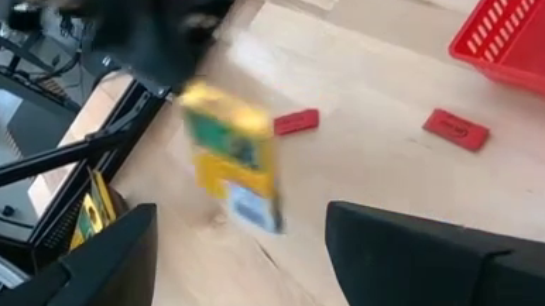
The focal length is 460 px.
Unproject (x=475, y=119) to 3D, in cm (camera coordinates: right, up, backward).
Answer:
(16.1, 2.8, -39.6)

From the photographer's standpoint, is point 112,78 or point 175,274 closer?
point 175,274

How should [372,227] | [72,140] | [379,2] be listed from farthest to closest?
[72,140]
[379,2]
[372,227]

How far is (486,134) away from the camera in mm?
385

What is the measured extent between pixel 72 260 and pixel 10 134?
2.96m

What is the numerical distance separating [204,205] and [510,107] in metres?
0.31

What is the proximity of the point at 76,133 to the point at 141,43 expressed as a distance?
1.648 ft

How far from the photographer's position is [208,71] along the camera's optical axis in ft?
2.00

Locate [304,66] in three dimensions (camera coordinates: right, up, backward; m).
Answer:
(0.033, 0.096, -0.518)

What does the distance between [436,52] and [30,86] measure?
1.92 m

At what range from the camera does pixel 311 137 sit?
477mm

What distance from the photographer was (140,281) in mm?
85

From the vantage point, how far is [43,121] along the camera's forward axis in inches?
94.93

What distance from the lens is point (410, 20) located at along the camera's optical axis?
46.7cm

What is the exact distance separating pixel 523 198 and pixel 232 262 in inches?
10.27

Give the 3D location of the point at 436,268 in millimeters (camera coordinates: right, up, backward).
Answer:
(24, -17, -73)

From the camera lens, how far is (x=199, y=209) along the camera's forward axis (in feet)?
1.71

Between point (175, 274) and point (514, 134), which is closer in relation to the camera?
point (514, 134)

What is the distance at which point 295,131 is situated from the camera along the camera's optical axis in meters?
0.49

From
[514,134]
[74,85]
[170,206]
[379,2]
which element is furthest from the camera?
[74,85]

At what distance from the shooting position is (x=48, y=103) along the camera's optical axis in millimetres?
1959

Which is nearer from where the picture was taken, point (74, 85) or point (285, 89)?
point (285, 89)

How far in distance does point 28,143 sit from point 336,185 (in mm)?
2448
